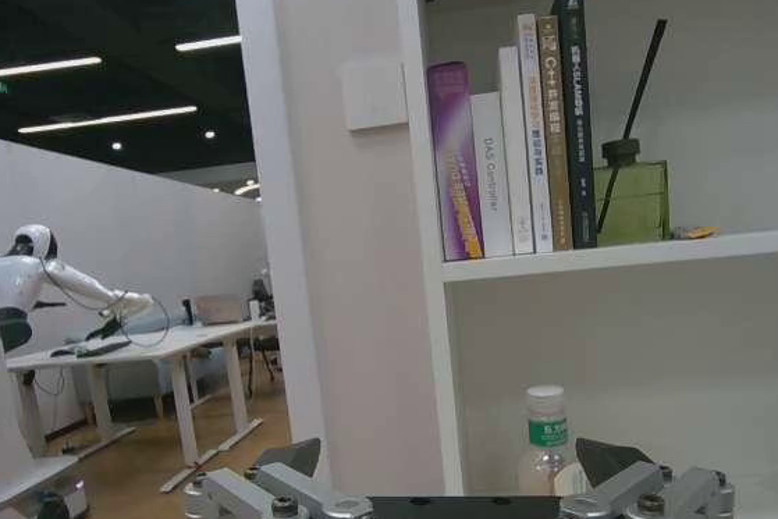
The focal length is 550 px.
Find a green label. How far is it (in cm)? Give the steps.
Pixel: (547, 433)
Edges: (529, 433), (567, 433)
Size in pixels = 567 − 529 = 38 px
Actual size ≈ 3.9 cm
Distance = focal length × actual size / size in pixels = 550 × 3.9 / 38 = 56.4 cm
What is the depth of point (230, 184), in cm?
621.3
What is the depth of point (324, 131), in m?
0.772
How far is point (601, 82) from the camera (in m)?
0.721
